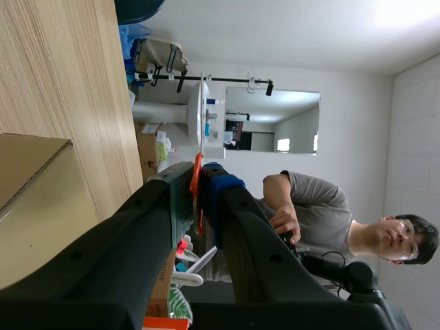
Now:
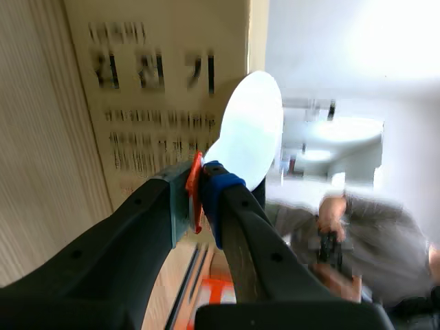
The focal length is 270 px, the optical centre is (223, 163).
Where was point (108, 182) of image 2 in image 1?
out of view
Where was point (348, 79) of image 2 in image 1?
[286, 50]
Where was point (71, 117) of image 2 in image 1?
out of view
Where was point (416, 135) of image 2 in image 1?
[349, 105]
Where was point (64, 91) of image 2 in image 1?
out of view
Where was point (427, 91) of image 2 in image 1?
[358, 63]
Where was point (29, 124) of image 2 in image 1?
out of view
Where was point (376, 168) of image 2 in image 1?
[315, 135]
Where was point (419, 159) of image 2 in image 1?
[350, 127]
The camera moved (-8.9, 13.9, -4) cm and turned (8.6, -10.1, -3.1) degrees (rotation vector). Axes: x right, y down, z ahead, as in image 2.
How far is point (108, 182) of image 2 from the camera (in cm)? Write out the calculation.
Match in image 1: out of view, so can't triangulate
Depth ≈ 19.5 cm
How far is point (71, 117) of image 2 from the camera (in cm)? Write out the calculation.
Match in image 1: out of view, so can't triangulate
Depth ≈ 15.8 cm
